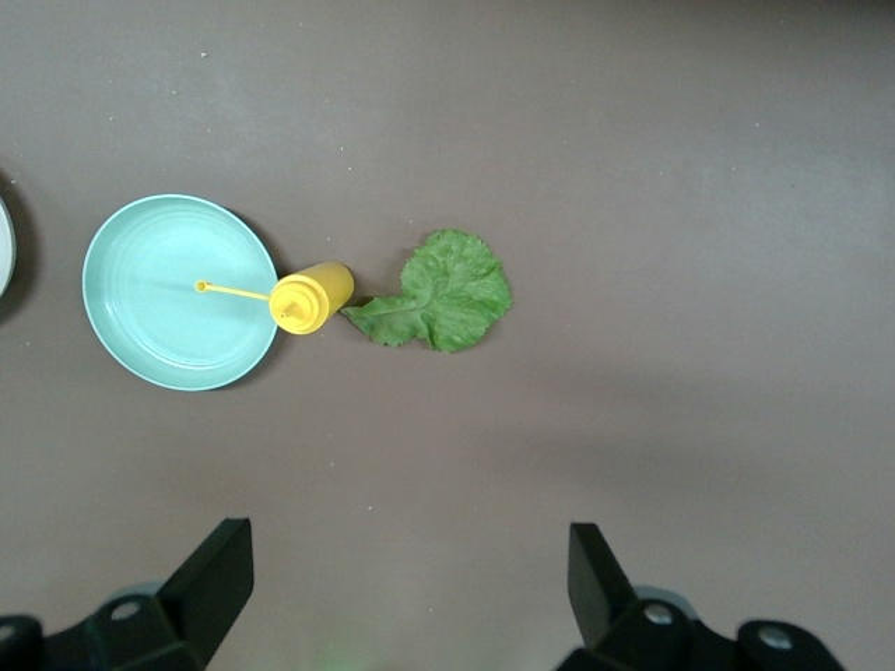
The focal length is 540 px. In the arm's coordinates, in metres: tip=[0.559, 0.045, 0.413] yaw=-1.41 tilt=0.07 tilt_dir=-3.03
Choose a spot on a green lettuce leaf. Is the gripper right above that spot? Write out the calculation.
Green lettuce leaf: pixel (455, 287)
Going straight down, the gripper lands at: (437, 325)
Gap right in the image ≈ 0.018 m
Gap up in the image ≈ 0.039 m
Image right, in the arm's axes = (cos(yaw), sin(yaw)) = (cos(-1.41), sin(-1.41)) = (0.160, -0.987)
Image up, in the arm's axes = (-sin(yaw), cos(yaw)) = (0.987, 0.160)
Move = gap right · image right + gap up · image up = 0.018 · (0.160, -0.987) + 0.039 · (0.987, 0.160) = (0.041, -0.012) m
New position = tip + move = (0.559, 0.045) + (0.041, -0.012) = (0.600, 0.033) m
Distance to move = √(0.041² + (-0.012)²) = 0.043 m
Lined up (within 0.02 m)? 0.043 ≥ 0.02, so no
